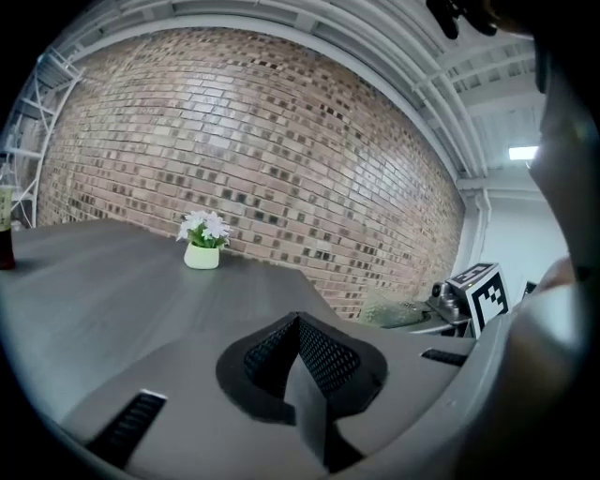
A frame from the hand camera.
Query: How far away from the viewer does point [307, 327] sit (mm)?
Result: 89 mm
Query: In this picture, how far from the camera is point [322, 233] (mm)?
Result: 838 mm
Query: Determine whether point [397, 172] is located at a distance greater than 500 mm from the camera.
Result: yes
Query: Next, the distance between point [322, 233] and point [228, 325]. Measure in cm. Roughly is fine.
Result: 68 cm
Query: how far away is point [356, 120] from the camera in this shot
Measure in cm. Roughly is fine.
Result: 78 cm
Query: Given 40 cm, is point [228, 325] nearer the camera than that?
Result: yes
